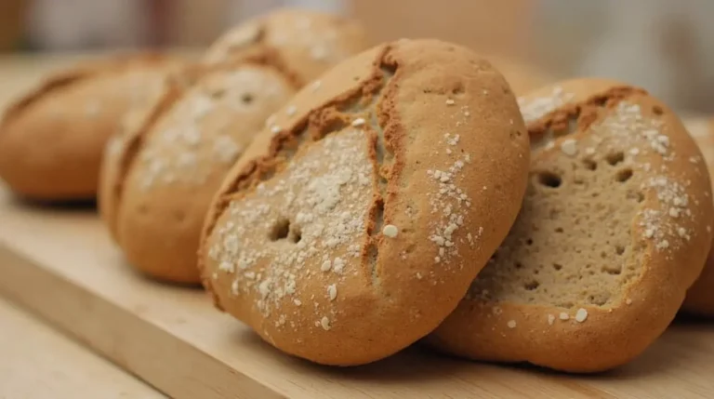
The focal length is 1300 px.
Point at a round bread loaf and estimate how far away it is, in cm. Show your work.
Location: (369, 202)
Endpoints: (249, 325), (497, 73)
Apparent span = √((497 − 249)² + (325 − 73)²) = 354 px
Real span ≈ 12.5 cm
Distance = focal length × real span / apparent span = 1300 × 12.5 / 354 = 45.9 cm
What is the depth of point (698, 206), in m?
0.47
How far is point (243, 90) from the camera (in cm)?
57.3
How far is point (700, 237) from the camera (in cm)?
46.7
